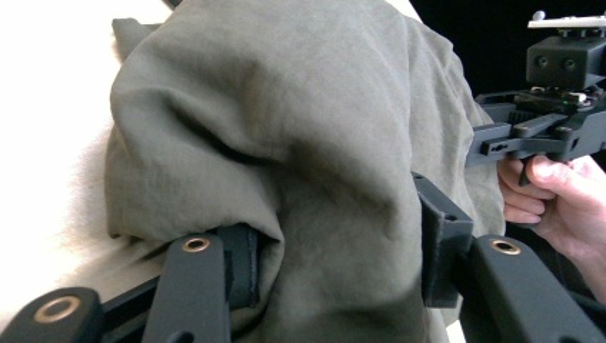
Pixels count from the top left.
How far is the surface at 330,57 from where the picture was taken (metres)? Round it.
0.08 metres
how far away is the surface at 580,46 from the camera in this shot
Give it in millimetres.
208 millimetres
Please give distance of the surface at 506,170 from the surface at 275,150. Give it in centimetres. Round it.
23 centimetres
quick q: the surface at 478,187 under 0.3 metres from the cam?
yes
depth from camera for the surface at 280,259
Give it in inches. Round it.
3 inches
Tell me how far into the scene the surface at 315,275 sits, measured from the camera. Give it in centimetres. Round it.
8 centimetres
